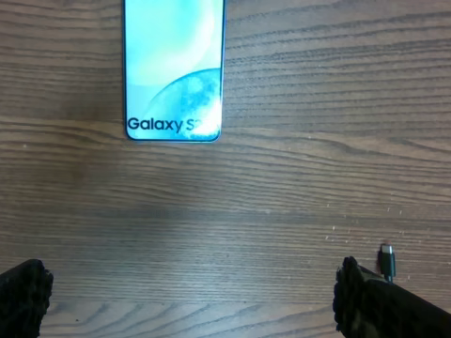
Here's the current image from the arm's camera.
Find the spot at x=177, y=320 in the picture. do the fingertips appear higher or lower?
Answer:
higher
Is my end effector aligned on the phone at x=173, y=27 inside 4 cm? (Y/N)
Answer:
N
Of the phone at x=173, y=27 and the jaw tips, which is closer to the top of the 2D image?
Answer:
the phone at x=173, y=27
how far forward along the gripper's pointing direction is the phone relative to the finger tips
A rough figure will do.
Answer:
17 cm
